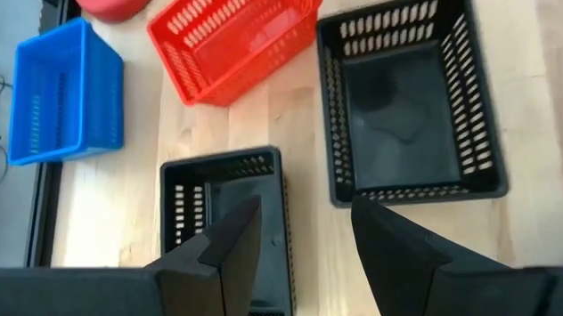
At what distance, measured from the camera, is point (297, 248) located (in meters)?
0.260

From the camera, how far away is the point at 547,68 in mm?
216

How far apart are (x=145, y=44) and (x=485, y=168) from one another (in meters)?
0.387

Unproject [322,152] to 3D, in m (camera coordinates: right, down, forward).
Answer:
(0.038, -0.005, 0.266)

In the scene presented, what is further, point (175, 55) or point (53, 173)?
point (53, 173)

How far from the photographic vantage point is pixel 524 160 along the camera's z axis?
0.694ft

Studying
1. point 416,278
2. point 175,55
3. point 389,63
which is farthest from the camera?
point 175,55

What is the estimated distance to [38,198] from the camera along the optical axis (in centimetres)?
36.8

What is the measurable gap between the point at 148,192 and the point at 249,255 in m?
0.283

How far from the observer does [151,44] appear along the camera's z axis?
363 mm

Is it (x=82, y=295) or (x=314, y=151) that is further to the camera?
(x=314, y=151)

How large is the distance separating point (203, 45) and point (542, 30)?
31.1cm

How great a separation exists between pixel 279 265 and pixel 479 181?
17.4cm

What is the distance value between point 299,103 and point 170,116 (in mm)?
155

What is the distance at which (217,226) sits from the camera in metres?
0.079

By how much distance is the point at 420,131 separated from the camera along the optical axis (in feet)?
0.786

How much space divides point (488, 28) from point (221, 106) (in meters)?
0.246

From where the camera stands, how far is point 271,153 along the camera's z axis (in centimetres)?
22.7

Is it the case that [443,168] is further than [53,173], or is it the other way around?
[53,173]

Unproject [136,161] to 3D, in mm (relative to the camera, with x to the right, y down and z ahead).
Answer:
(-171, 4, 341)

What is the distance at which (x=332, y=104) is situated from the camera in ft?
0.745

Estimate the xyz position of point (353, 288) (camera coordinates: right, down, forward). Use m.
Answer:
(0.060, 0.109, 0.238)

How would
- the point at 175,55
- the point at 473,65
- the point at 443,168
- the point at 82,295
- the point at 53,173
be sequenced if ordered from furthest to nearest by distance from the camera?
the point at 53,173, the point at 175,55, the point at 443,168, the point at 473,65, the point at 82,295
